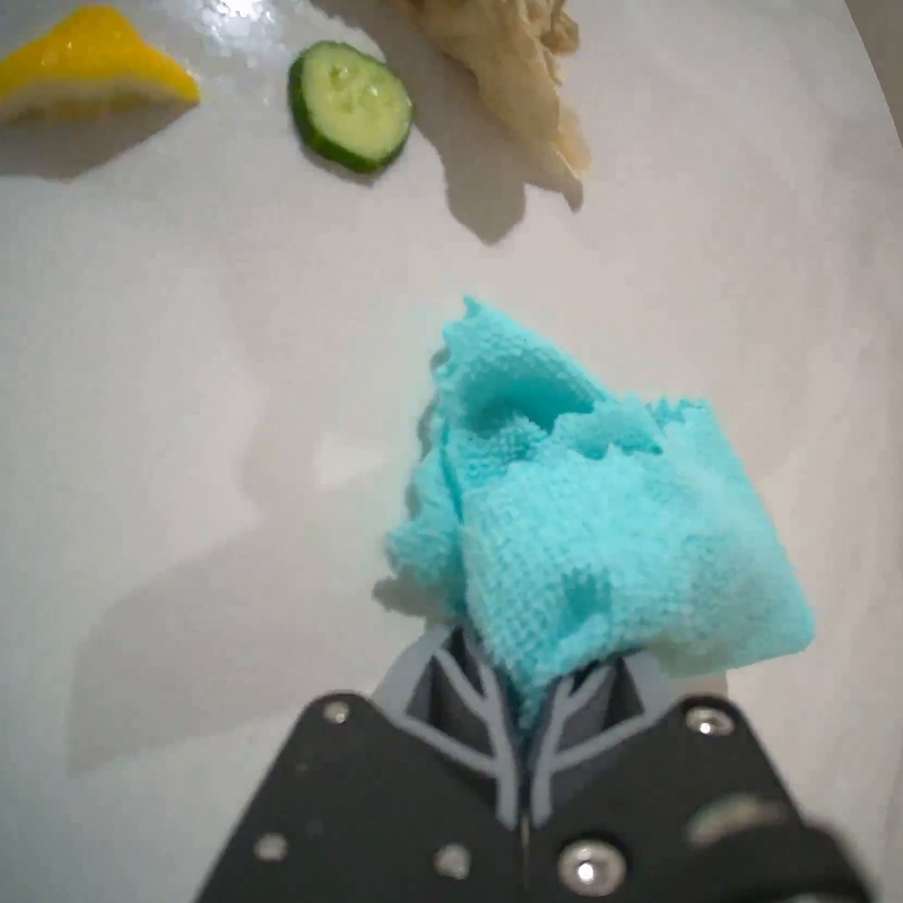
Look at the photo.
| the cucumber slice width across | 28 millimetres |
